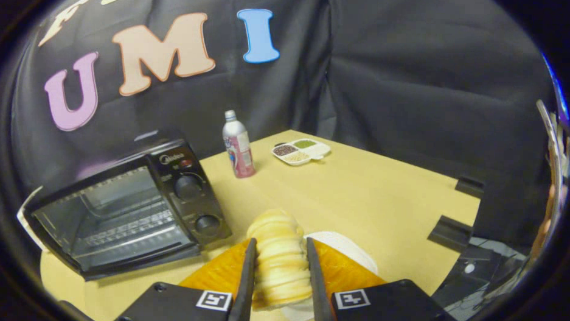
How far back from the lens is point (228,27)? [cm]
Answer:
Looks like 56.9 cm.
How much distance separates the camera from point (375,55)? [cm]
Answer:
About 65.6 cm from the camera.
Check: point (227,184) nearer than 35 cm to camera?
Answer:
No
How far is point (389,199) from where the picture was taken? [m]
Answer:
I'd estimate 0.347 m.
